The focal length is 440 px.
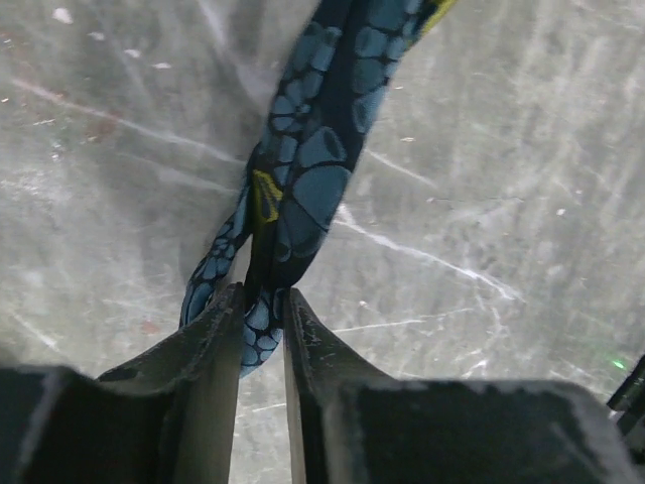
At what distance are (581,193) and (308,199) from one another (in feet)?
0.483

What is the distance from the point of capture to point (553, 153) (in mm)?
190

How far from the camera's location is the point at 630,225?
22.5 cm

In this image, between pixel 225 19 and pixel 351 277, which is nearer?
pixel 225 19

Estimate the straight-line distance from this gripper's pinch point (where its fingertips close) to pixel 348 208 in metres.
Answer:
0.052

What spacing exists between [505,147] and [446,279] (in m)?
0.064

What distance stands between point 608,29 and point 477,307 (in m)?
0.127

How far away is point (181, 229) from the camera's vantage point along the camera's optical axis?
160 mm

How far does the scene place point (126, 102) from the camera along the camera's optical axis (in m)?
0.133

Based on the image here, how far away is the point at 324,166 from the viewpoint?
0.385ft

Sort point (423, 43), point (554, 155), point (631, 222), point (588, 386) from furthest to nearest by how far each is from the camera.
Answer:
point (588, 386) → point (631, 222) → point (554, 155) → point (423, 43)

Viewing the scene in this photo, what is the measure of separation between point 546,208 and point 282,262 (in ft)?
0.448

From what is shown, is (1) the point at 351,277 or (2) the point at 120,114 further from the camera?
(1) the point at 351,277

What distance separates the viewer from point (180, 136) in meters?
0.143

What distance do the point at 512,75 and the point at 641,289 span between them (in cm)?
16.3

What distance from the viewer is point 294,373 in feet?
0.249

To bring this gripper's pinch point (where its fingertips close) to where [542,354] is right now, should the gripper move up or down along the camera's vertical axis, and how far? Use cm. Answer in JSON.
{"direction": "down", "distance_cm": 4.7}

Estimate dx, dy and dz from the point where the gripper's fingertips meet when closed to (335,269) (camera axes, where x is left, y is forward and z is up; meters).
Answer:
(-0.025, 0.042, 0.006)

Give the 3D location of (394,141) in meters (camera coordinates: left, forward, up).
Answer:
(-0.027, 0.167, 0.038)

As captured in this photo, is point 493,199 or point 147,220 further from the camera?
point 493,199

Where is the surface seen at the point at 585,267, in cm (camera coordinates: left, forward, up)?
(-13.2, 23.2, -1.3)

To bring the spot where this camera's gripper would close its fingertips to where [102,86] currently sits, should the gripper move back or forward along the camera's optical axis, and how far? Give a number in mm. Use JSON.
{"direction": "back", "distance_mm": 19}

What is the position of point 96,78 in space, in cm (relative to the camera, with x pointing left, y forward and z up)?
(6.9, 12.7, 5.0)

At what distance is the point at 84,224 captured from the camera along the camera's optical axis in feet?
0.487

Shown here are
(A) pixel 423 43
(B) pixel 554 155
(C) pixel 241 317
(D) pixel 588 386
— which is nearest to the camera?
(C) pixel 241 317

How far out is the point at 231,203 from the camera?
160 mm

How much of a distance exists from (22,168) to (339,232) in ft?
0.382
